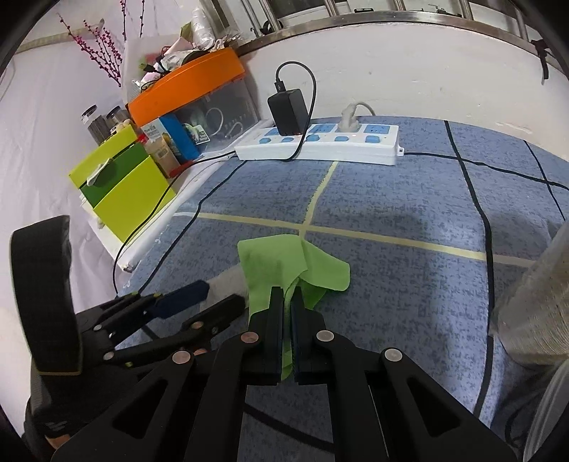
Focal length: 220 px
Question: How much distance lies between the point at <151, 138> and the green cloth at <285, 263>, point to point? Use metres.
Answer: Around 0.523 metres.

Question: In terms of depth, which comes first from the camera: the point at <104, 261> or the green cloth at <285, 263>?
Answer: The green cloth at <285, 263> is the nearer one.

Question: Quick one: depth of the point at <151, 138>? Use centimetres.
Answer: Approximately 43.5 centimetres.

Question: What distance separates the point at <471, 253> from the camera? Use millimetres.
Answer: Close to 127 millimetres.

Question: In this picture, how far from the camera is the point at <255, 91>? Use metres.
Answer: Maybe 0.481 metres.

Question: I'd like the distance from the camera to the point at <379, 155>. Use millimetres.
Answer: The point at <379, 155> sits about 229 millimetres away.

